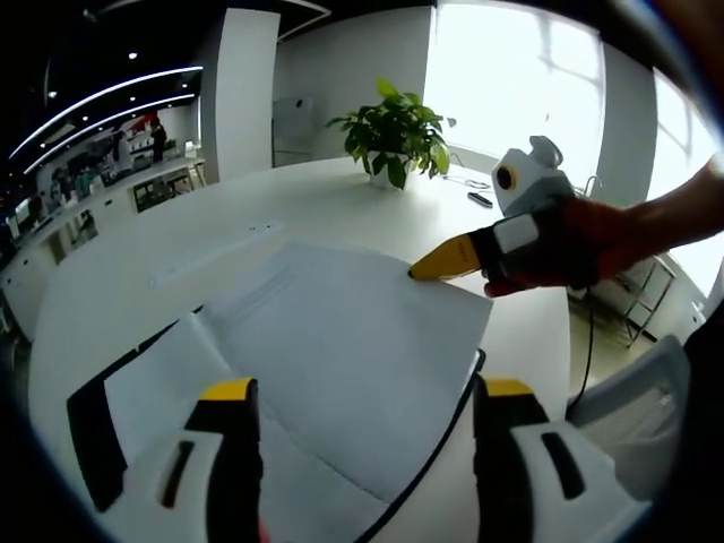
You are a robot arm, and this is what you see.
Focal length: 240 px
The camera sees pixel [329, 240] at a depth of 0.44 metres.
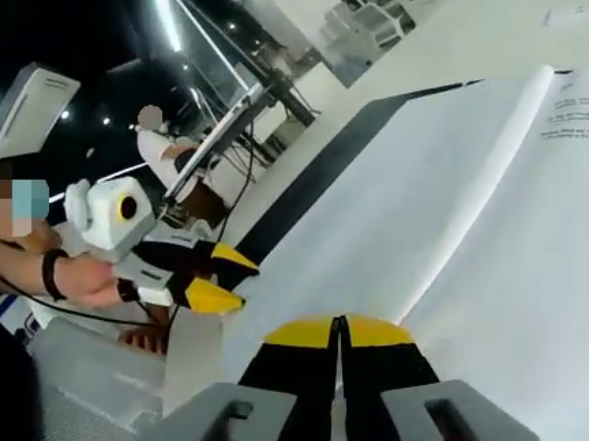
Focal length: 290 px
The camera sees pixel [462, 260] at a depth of 0.10 metres.
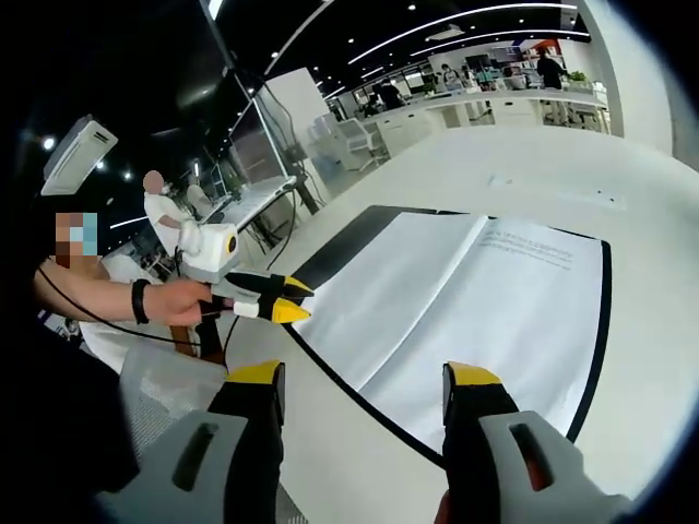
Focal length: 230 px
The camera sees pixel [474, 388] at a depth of 0.07 metres.
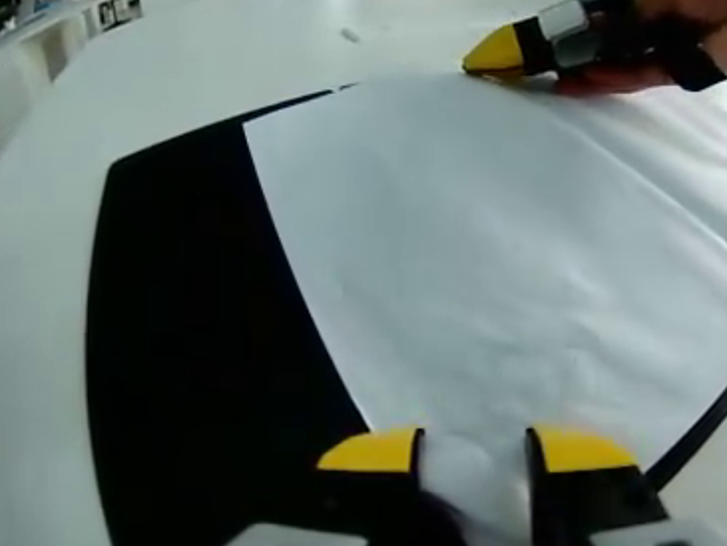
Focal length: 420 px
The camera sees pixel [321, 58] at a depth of 0.36 metres.
